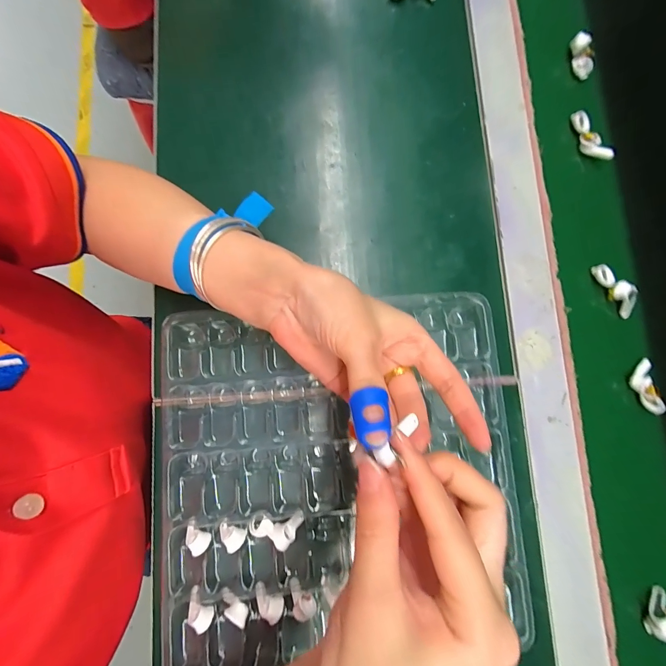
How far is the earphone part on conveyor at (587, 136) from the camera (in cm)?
32.0
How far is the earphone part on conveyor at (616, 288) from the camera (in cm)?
29.8
